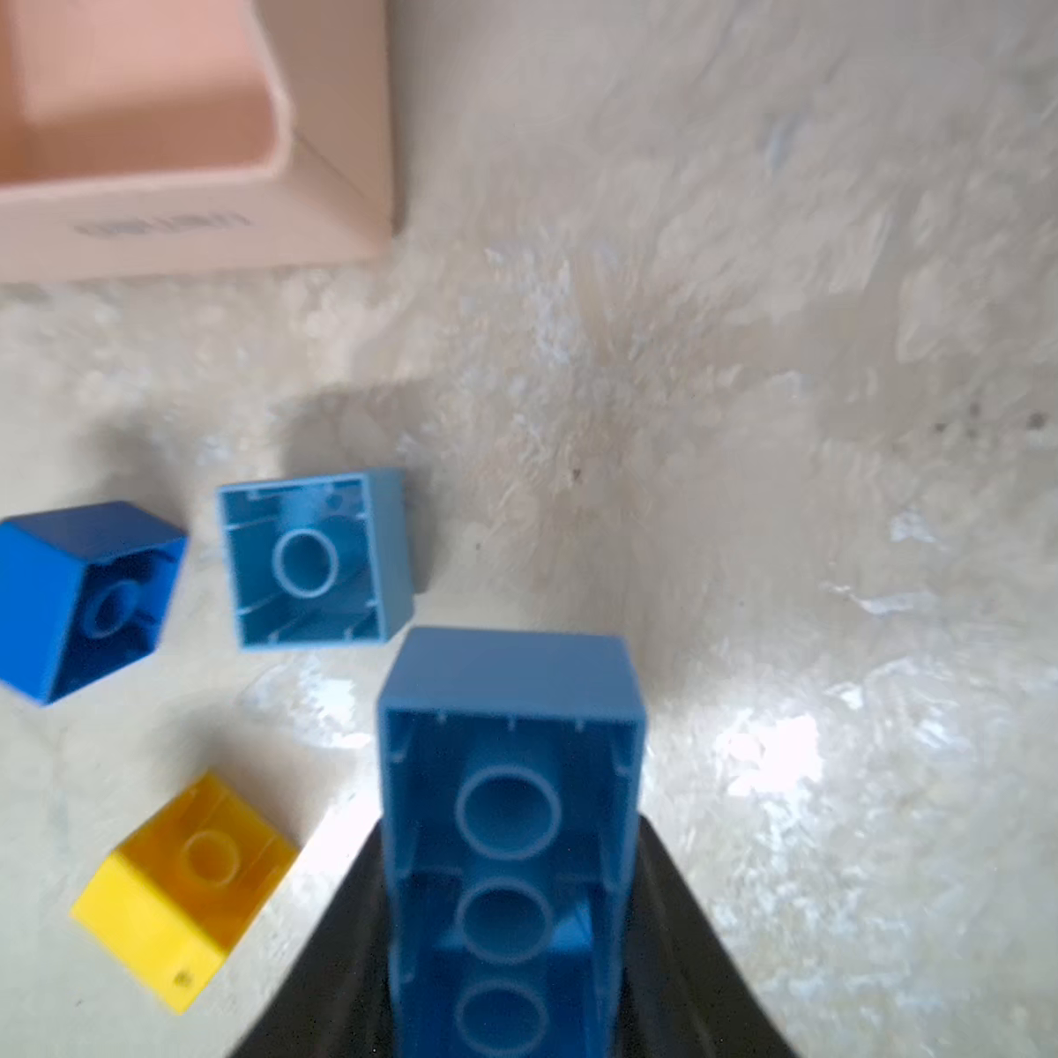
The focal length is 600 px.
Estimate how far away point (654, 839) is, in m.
0.087
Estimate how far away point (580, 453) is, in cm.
13.0
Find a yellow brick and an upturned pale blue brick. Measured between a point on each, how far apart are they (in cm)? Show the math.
Yellow brick: pixel (185, 879), depth ≈ 12.9 cm
Upturned pale blue brick: pixel (314, 560), depth ≈ 12.3 cm
Offset in the image plane ≈ 7.1 cm
Depth offset = 12.9 − 12.3 = 0.6 cm
Straight-line distance = √(offset in the image plane² + depth offset²) = √(7.1² + 0.6²) = 7.1 cm
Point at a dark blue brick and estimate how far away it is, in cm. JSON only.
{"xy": [75, 595], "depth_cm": 11.8}
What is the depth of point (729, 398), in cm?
12.4
